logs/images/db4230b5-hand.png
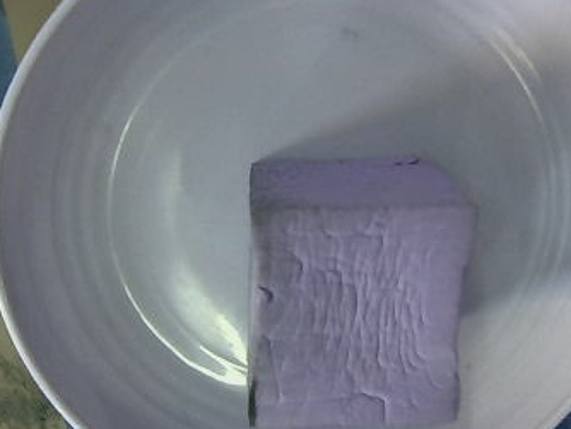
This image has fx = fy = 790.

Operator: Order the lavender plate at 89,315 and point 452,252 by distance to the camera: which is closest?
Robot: point 452,252
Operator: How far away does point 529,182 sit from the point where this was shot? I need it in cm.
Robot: 25.3 cm
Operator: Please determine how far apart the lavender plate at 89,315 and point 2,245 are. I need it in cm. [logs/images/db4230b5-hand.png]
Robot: 3.6 cm
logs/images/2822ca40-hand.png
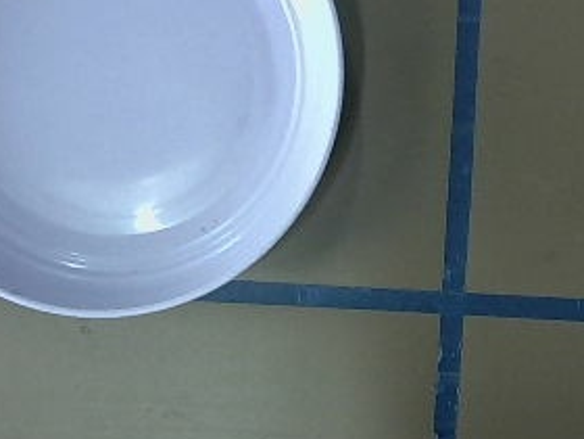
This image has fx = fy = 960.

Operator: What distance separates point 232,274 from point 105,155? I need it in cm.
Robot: 7.9 cm
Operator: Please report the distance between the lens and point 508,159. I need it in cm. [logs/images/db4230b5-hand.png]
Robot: 25.2 cm
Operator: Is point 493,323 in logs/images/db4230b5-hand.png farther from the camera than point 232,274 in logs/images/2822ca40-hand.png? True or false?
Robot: false
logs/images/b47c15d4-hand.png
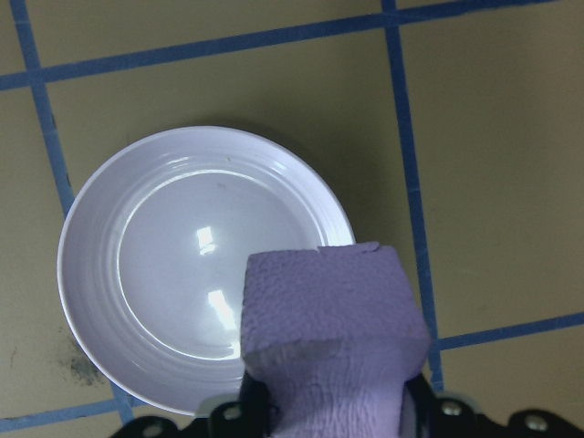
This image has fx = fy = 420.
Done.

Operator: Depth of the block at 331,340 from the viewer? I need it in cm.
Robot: 12.2 cm
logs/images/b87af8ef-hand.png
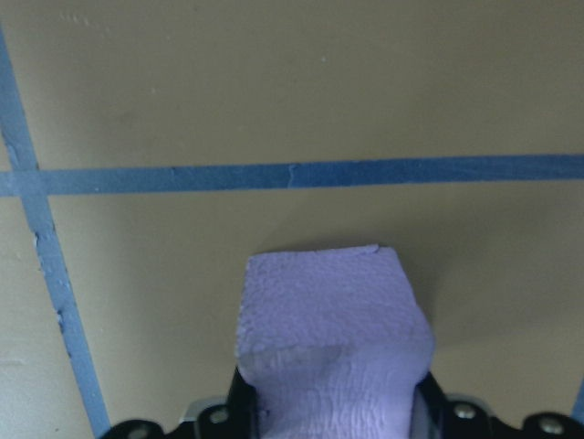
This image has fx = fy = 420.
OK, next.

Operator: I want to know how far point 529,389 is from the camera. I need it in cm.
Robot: 20.3 cm
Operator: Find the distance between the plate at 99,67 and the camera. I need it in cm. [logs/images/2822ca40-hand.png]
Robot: 41.3 cm
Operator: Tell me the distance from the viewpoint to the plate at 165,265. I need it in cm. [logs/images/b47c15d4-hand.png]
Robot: 29.7 cm
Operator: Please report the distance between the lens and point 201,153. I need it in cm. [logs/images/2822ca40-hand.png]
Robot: 41.3 cm
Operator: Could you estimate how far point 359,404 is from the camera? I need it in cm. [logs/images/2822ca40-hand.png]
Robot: 41.6 cm
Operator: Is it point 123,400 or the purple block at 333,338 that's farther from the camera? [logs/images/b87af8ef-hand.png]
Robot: point 123,400
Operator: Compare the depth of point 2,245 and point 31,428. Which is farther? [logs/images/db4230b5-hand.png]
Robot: point 31,428
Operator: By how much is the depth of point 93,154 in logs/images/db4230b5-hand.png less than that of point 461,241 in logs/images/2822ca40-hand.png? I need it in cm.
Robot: 16.5 cm
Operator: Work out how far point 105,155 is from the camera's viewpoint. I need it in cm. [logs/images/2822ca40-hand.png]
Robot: 41.6 cm
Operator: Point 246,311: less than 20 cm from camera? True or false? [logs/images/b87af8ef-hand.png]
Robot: true
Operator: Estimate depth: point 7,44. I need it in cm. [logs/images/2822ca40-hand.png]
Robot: 41.5 cm
